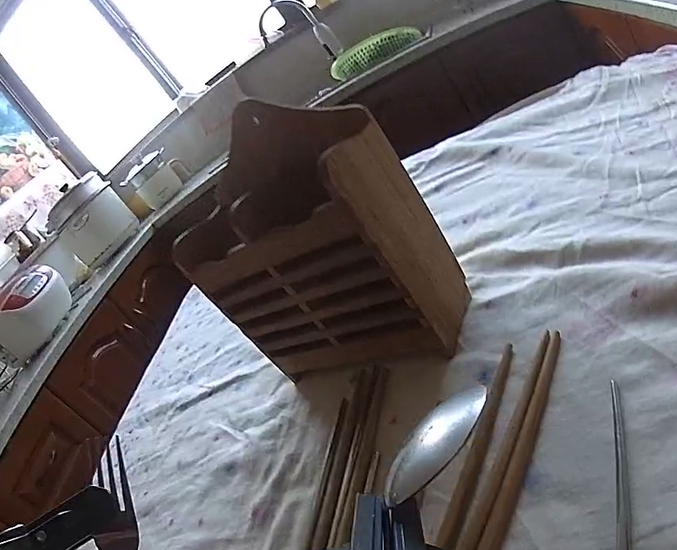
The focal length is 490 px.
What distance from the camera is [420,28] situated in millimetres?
1539

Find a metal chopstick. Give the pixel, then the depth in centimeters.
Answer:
(622, 495), 15.5 centimeters

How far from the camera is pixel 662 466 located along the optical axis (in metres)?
0.153

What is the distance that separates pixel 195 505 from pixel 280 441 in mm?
85

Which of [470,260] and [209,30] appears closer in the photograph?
[470,260]

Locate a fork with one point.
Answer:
(121, 495)

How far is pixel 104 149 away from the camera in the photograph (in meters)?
2.299

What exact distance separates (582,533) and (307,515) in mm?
153

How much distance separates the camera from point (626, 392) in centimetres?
19.1

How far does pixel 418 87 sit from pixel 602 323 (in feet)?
3.782

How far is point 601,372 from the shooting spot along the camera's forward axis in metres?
0.209

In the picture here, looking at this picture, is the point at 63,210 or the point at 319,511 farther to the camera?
the point at 63,210

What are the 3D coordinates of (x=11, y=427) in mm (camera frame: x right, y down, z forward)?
(-764, 303, 917)

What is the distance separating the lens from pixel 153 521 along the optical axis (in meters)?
0.338

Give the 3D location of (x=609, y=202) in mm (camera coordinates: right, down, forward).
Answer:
(185, -58, 306)

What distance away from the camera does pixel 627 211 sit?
287mm

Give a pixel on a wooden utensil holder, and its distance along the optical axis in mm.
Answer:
(321, 263), 275 mm

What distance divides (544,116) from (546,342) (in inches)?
13.06

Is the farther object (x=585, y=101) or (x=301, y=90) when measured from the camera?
(x=301, y=90)

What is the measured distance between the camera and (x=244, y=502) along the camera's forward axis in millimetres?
291

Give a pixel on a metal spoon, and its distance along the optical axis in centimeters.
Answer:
[441, 443], 10.3 centimeters
